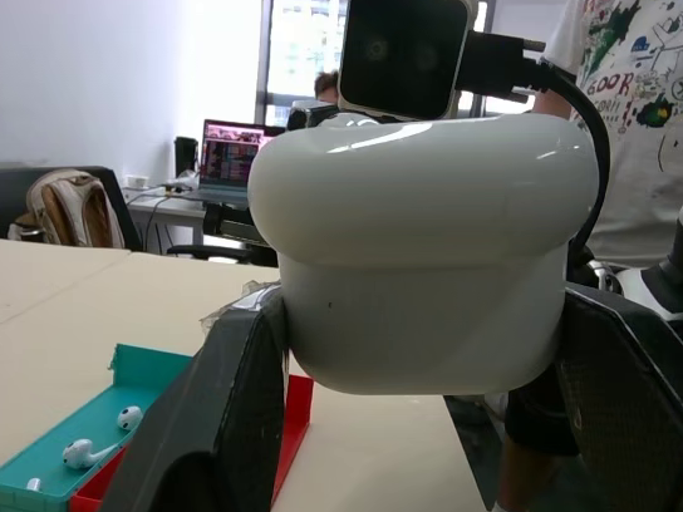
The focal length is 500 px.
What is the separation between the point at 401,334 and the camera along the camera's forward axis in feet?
0.287

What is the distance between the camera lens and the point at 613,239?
75.8cm

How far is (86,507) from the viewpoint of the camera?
0.217 m

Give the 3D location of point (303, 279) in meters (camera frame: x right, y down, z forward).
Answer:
(-0.007, 0.004, 0.088)

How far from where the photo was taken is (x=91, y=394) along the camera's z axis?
35.2 cm

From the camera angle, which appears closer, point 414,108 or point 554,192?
point 554,192

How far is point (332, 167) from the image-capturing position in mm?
77

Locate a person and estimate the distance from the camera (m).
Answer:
[664, 85], 0.693 m

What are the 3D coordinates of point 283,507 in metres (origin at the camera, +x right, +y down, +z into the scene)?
(-0.032, 0.137, 0.266)

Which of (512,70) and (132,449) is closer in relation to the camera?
(132,449)

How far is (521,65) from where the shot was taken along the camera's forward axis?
0.174 m

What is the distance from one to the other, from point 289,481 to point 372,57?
0.234 m

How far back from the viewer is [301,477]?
11.49 inches

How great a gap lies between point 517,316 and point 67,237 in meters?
1.147

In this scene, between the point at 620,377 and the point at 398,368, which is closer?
the point at 620,377

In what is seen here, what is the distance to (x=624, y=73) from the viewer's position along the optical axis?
0.756 m

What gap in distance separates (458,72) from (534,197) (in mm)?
118
